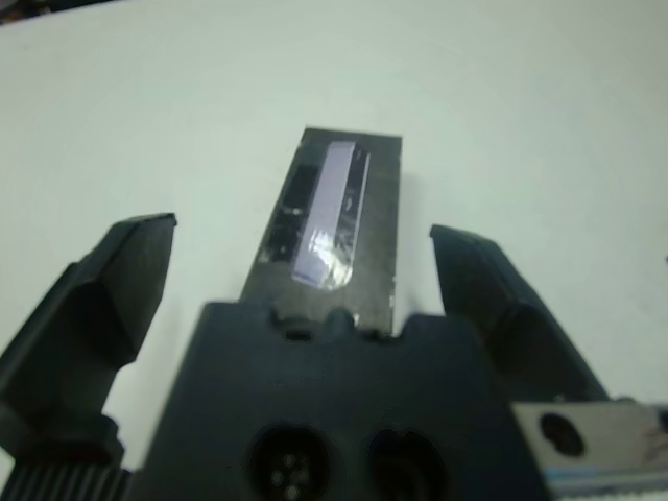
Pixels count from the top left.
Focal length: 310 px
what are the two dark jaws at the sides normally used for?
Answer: gripping and picking things up
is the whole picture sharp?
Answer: no, it's a bit soft overall and the dark part at the bottom front is blurry.
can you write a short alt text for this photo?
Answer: a dark robot gripper reaches toward a dark rectangular object with a shiny pale strip on a white surface.
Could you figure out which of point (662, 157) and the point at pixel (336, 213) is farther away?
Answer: point (662, 157)
